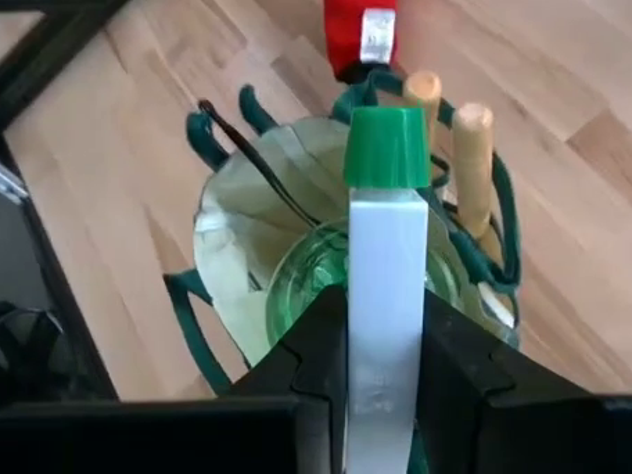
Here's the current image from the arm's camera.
(1) open gripper how much for the green nozzle cap at 385,157?
Solution: 1.4 cm
